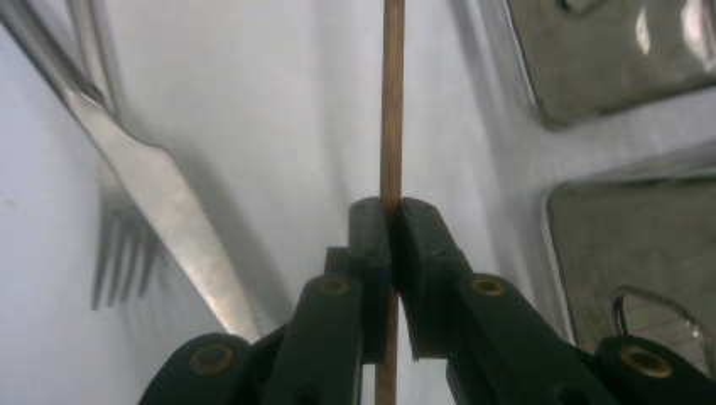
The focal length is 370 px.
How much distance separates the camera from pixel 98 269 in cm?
14.7

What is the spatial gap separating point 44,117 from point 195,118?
0.058 meters

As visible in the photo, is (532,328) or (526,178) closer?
(532,328)

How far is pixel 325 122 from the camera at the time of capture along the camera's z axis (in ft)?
0.498

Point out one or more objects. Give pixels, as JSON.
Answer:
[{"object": "chopstick", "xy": [390, 102]}]

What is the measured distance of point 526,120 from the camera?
0.157 meters

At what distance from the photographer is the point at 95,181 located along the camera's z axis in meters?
0.146

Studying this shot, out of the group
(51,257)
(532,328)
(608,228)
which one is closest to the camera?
(532,328)

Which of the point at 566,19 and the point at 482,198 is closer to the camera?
the point at 566,19

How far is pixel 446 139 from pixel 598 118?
0.224ft

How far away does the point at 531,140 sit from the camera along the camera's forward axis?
157 mm

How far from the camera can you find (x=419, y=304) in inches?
2.89

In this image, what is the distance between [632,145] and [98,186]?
226 millimetres

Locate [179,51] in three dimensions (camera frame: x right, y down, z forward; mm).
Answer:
(-72, -61, 147)

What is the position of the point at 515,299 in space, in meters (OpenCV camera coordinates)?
(0.028, 0.017, 0.065)

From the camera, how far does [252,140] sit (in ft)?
0.492

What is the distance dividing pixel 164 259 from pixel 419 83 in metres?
0.128

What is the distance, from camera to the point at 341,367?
0.049m
